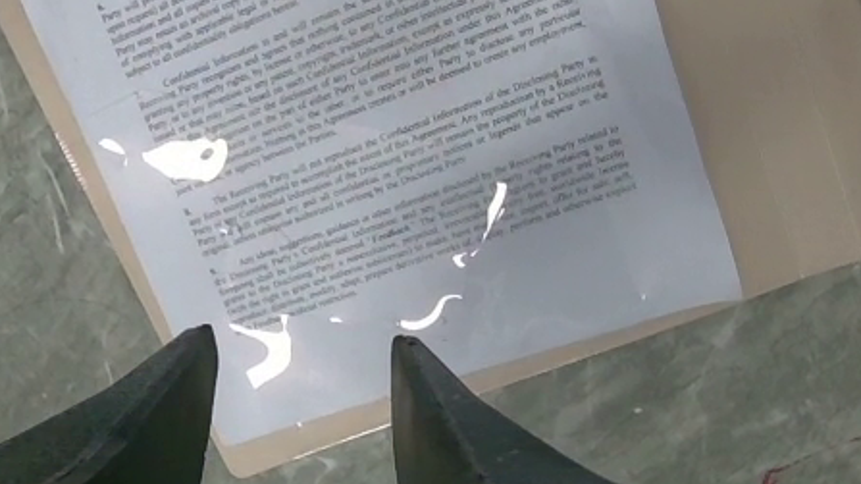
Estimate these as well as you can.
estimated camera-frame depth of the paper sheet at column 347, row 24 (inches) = 10.5
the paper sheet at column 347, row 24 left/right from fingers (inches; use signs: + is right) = +0.4
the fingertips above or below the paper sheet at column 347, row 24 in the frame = below
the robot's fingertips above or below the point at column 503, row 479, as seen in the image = above
